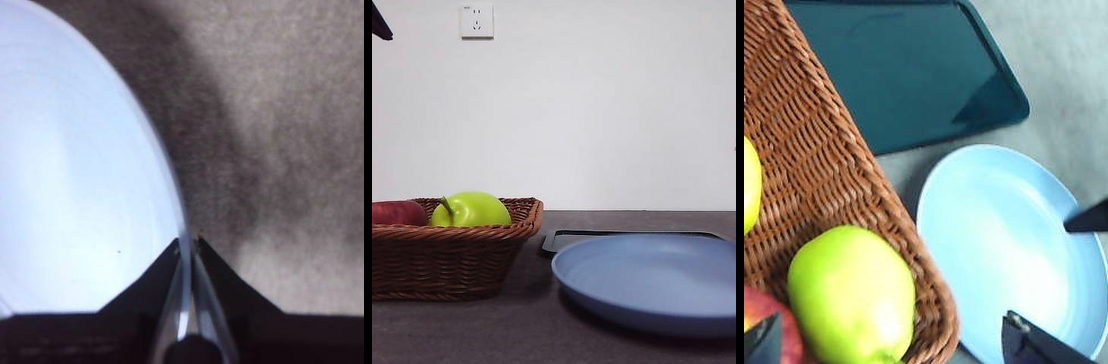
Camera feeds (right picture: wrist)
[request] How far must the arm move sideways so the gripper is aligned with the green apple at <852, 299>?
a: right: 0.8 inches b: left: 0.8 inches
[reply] b
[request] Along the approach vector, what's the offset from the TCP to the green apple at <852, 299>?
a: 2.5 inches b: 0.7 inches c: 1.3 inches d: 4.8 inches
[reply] d
